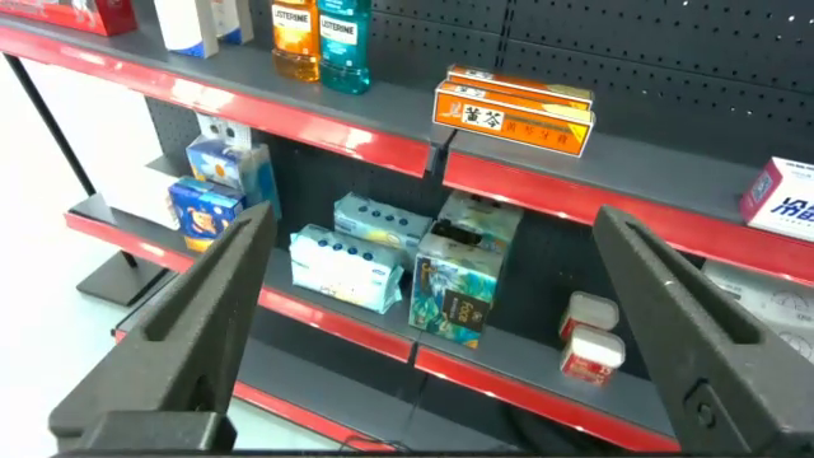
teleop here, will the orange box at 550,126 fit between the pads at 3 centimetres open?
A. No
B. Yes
A.

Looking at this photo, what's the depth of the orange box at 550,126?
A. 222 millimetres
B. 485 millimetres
B.

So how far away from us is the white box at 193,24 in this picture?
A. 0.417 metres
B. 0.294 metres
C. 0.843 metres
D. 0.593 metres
D.

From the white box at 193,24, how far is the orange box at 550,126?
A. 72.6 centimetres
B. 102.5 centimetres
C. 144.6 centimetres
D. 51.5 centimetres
D.

